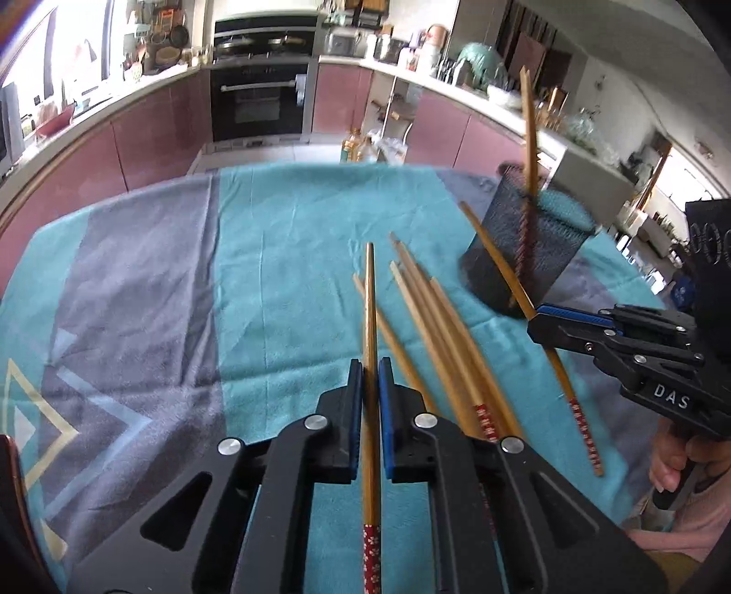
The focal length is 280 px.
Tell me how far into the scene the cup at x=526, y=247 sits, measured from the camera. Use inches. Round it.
6 in.
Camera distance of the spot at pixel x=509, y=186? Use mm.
152 mm.
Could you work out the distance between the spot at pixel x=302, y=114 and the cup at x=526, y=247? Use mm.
2228 mm.
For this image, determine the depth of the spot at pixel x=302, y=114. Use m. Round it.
1.81 m.
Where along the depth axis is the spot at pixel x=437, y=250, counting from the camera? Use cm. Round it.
24 cm.
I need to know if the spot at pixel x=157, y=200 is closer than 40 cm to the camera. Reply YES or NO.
YES.
